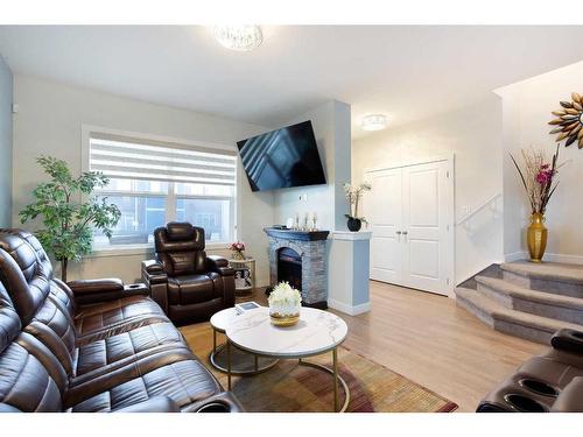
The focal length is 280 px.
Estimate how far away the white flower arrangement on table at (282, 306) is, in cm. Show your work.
Endpoints: (284, 281), (284, 327)
True size ≈ 30.6 cm
Apparent size = 327 - 281 = 46 px
Depth = focal length × true size / apparent size = 280 × 30.6 / 46 = 186.3 cm
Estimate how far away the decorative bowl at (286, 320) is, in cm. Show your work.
Endpoints: (270, 321), (298, 320)
True size ≈ 18.8 cm
Apparent size = √((298 - 270)² + (321 - 320)²) = 28 px
Depth = focal length × true size / apparent size = 280 × 18.8 / 28 = 188.0 cm
